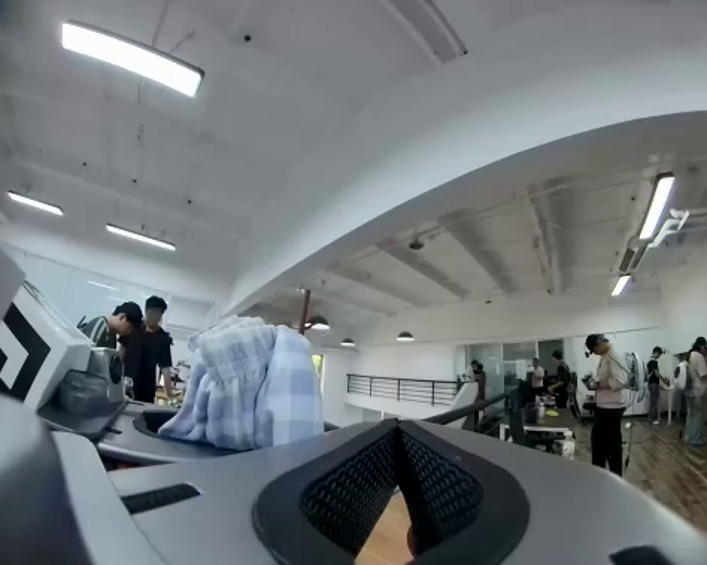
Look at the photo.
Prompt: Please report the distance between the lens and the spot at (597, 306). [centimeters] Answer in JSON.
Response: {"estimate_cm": 370.3}

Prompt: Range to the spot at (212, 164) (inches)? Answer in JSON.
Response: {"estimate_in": 113.5}

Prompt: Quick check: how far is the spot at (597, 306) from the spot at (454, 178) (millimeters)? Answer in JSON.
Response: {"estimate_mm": 6483}

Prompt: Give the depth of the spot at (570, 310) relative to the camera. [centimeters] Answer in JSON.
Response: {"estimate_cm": 425.6}

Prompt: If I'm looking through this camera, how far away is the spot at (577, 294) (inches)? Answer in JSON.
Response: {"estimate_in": 164.7}

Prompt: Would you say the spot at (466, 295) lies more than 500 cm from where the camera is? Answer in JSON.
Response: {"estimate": true}

